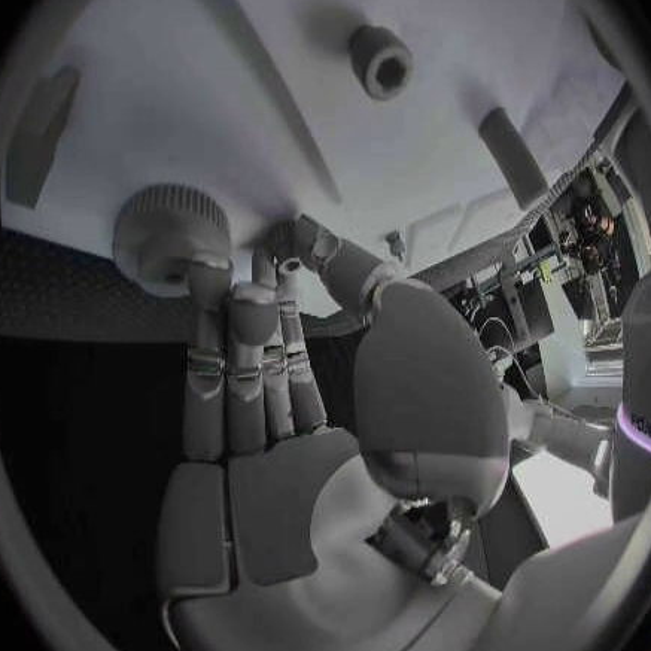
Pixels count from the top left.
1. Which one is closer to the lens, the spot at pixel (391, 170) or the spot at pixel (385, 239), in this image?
Weighing the spot at pixel (391, 170) against the spot at pixel (385, 239) for camera distance, the nearer is the spot at pixel (391, 170).
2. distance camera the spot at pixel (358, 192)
In this image, the depth of the spot at pixel (358, 192) is roughly 3.5 inches.
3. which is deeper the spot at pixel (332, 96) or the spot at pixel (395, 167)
Of the spot at pixel (332, 96) and the spot at pixel (395, 167), the more remote from the camera is the spot at pixel (395, 167).
